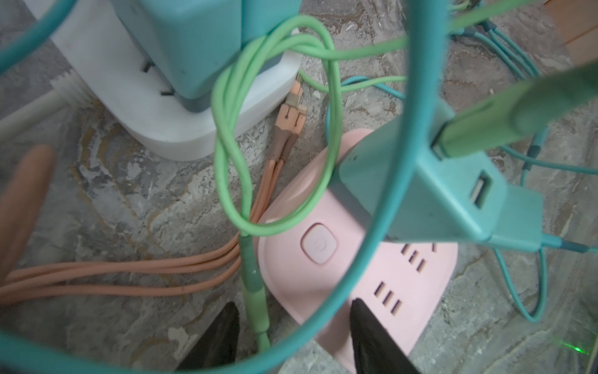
Which way the button at (318, 242) moves to reach the white power strip at (92, 39), left or right in the image: left.
Along the image's vertical axis, the white power strip at (92, 39) is displaced from the button at (318, 242) in this direction: up.
